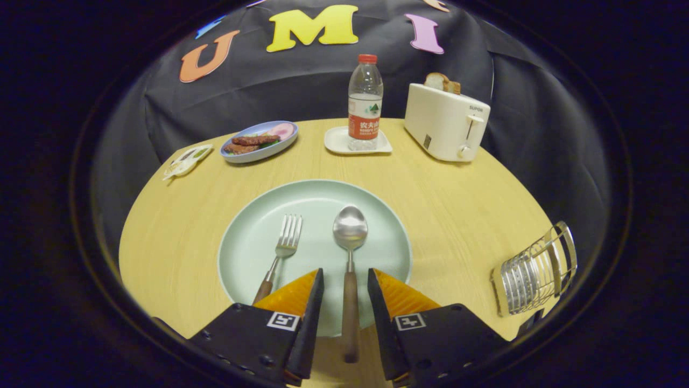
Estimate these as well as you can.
Prompt: Of the point at (490, 202) and the point at (249, 99), which is a longer way from the camera?
Response: The point at (249, 99) is the more distant one.

Prompt: How much distance separates the camera from the spoon at (350, 245)?
Response: It's about 18.1cm away.

Prompt: Depth comparison between the point at (384, 137) and the point at (426, 111): which is farther?
Response: Probably the point at (384, 137).

Prompt: Does the point at (245, 109) or the point at (449, 154) sit farther from the camera?
Response: The point at (245, 109) is deeper.

Prompt: How much distance lies between the spoon at (350, 245) and the point at (249, 99), point to point?
Response: About 70.1cm apart.

Prompt: How far does the point at (255, 140) lie from the point of view of this shot?
Response: I'd estimate 34.8cm.

